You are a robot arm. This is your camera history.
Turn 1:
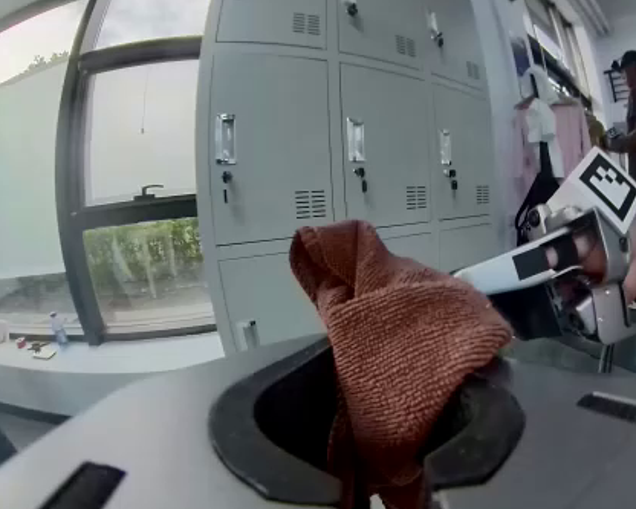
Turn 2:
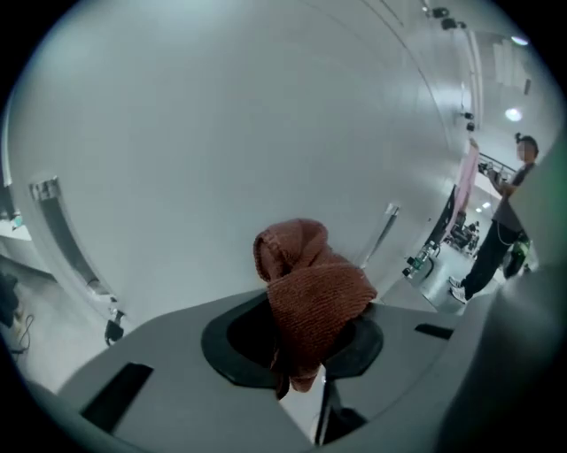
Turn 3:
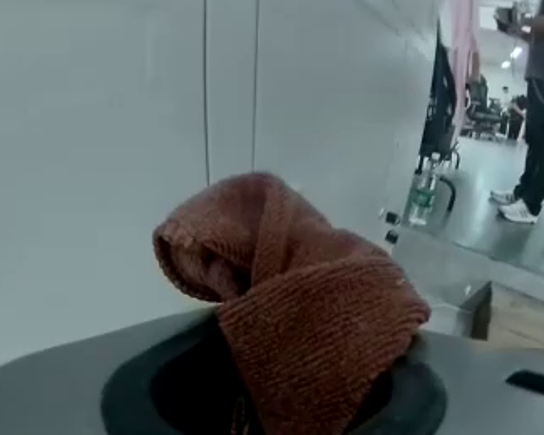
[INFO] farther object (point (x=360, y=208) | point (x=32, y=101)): point (x=360, y=208)
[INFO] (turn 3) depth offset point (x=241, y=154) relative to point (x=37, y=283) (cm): 6
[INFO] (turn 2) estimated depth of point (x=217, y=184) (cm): 5
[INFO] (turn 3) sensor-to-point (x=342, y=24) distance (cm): 15
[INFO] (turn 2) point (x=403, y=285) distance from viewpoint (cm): 77
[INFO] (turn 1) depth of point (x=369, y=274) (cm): 9
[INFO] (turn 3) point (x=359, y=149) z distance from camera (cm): 25
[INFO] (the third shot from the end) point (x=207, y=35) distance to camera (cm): 35
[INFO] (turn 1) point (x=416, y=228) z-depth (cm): 58
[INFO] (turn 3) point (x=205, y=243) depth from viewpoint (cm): 9
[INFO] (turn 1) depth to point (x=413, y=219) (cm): 57
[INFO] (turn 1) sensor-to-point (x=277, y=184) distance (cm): 47
